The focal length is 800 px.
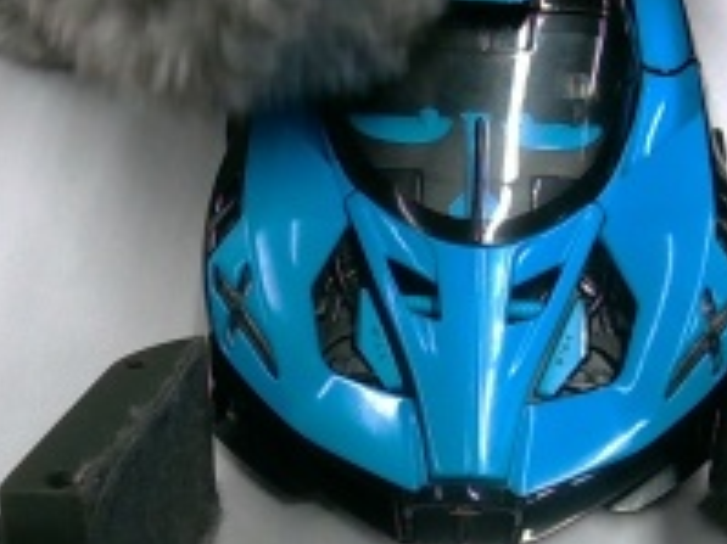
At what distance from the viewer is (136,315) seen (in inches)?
4.70

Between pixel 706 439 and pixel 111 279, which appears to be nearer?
pixel 706 439

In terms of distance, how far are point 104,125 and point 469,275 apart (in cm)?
8.3

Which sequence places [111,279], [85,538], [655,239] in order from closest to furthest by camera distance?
[85,538] → [655,239] → [111,279]

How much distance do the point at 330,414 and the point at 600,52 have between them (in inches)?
2.06

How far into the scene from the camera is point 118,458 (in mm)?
66

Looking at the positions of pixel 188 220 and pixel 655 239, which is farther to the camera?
pixel 188 220

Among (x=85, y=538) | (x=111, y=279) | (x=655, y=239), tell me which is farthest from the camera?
(x=111, y=279)

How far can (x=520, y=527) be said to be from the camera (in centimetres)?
7.8

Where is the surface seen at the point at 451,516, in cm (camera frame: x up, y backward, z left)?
(-2.5, -7.8, -0.9)

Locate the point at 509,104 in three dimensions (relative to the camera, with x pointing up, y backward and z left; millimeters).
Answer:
(19, -92, -17)

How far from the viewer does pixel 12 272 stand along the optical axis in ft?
0.408

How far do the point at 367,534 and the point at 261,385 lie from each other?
29 millimetres

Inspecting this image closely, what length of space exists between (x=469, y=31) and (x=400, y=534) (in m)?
0.058

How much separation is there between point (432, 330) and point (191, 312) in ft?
0.162

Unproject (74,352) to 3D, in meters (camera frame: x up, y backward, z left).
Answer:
(-0.012, -0.116, 0.042)

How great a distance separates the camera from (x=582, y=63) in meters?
0.093

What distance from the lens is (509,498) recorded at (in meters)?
0.077

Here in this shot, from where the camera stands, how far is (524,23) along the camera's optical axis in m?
0.095

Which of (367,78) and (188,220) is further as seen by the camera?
(188,220)

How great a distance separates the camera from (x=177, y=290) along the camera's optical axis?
0.399 ft

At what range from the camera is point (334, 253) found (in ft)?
0.290
